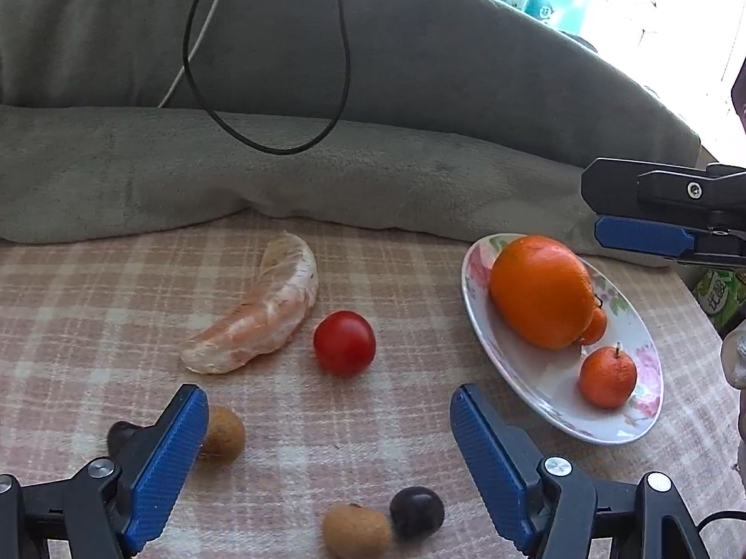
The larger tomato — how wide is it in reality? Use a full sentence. The estimated width of the larger tomato is 31 millimetres.
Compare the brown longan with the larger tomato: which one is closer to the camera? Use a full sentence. Between the larger tomato and the brown longan, the nearer to the camera turns out to be the brown longan.
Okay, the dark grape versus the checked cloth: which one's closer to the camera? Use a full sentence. Comparing the dark grape and the checked cloth, the smaller distance from the camera belongs to the dark grape.
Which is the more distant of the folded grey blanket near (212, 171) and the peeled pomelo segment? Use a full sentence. From the camera's viewpoint, the farther of the folded grey blanket and the peeled pomelo segment is the folded grey blanket.
